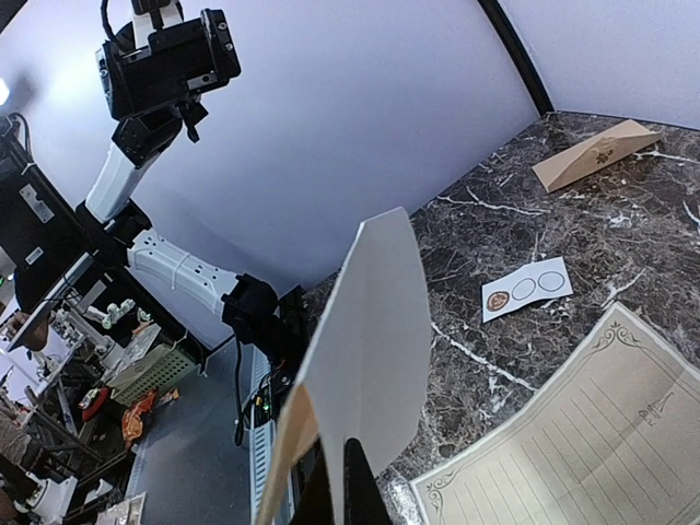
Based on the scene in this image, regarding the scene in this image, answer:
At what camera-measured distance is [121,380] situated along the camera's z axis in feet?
2.63

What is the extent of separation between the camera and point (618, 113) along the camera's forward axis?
1.786 ft

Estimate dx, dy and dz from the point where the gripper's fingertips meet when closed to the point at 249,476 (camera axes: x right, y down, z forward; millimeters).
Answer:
(-123, 238, 352)

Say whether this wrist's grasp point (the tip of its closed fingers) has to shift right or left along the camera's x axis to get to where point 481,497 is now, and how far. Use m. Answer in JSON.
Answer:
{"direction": "right", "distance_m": 0.120}

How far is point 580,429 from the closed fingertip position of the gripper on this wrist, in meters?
0.26

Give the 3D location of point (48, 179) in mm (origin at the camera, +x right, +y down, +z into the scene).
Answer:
(-635, -182, 633)

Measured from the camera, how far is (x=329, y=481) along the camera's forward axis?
7.1cm

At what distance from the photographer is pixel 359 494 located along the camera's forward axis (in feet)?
0.22

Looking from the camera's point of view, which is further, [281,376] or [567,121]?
[567,121]

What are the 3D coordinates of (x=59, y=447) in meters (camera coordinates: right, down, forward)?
(-2.451, 1.610, 2.367)

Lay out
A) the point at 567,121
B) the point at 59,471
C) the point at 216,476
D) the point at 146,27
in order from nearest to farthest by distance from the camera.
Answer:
the point at 146,27
the point at 216,476
the point at 567,121
the point at 59,471

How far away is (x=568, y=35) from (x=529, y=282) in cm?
51.7

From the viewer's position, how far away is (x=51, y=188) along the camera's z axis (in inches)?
24.99

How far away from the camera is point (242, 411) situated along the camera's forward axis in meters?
0.57

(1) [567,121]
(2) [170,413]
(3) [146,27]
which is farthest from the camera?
(2) [170,413]

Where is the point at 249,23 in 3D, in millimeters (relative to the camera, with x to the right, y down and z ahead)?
(-172, -459, 604)

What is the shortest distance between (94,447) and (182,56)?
3.95 metres

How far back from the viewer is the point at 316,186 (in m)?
0.75

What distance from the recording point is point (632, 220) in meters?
0.36

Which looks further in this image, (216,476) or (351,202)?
(351,202)

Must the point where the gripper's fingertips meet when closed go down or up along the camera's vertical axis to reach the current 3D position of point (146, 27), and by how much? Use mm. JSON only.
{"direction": "up", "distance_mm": 268}

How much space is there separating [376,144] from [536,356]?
535 mm

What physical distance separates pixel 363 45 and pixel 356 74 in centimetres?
6.5

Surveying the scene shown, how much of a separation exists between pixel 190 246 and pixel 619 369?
0.75 meters

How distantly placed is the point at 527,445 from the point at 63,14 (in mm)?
1020

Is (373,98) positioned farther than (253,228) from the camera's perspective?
No

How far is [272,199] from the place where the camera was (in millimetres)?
742
